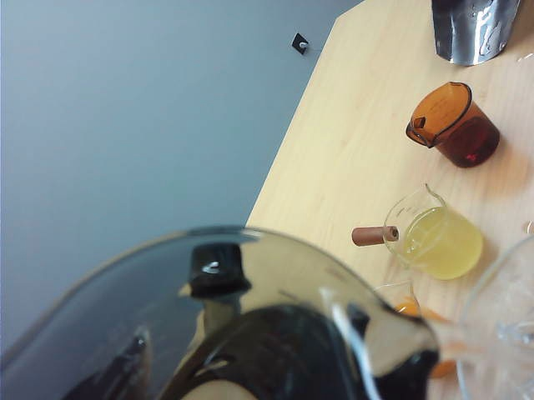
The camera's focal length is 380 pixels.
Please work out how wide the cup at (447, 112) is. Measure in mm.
approx. 53 millimetres
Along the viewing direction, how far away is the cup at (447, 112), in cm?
approx. 36.9 centimetres
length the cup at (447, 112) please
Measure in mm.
approx. 79 millimetres
